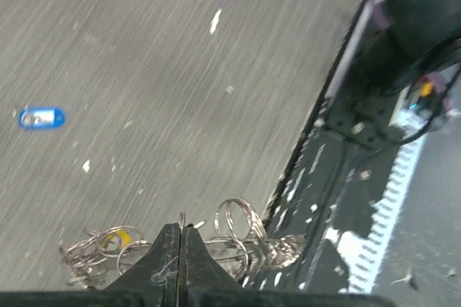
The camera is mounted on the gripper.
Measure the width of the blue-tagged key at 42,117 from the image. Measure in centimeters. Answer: For the blue-tagged key at 42,117, the width is 2.5 cm.
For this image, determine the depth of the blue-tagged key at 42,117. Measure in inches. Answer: The blue-tagged key at 42,117 has a depth from the camera of 14.9 in.
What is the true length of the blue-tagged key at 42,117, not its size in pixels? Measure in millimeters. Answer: Taking its longest dimension, the blue-tagged key at 42,117 measures about 48 mm.
